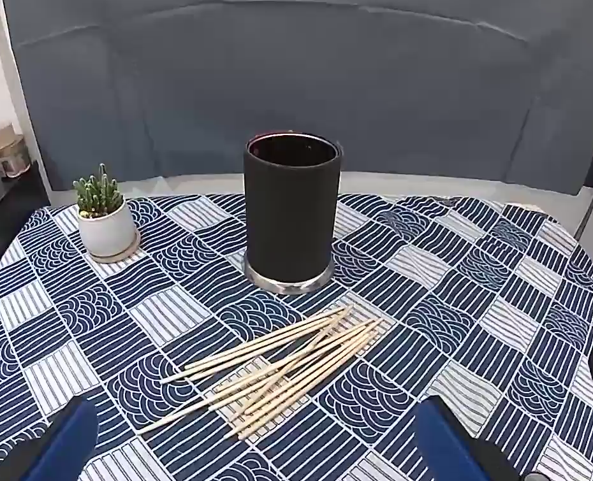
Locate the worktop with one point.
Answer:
(479, 283)

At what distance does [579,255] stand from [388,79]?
0.446 metres

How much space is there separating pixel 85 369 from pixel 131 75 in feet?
1.535

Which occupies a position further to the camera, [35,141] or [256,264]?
[35,141]

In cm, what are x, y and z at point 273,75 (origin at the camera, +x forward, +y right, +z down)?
(60.0, -3.1, -26.9)

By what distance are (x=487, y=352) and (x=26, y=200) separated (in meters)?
0.763

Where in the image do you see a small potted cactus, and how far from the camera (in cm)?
(104,220), 45.9 cm

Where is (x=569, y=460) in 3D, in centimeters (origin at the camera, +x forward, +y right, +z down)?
(28.7, 29.4, 21.2)

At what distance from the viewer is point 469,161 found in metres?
0.717

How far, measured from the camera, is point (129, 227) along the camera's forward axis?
50.0cm

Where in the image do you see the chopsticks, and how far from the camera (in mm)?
(275, 369), 368 mm

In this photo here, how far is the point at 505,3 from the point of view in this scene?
52.7cm

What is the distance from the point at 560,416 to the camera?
13.06 inches

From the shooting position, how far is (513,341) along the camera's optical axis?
41.6 centimetres

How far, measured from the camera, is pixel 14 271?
474 mm

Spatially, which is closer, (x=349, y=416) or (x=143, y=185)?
(x=349, y=416)

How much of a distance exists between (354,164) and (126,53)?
440mm

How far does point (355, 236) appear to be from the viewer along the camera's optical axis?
0.571 m

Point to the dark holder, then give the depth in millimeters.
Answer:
(292, 207), 408 millimeters

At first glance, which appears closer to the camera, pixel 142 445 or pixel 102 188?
pixel 142 445

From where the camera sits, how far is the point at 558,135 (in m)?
0.682
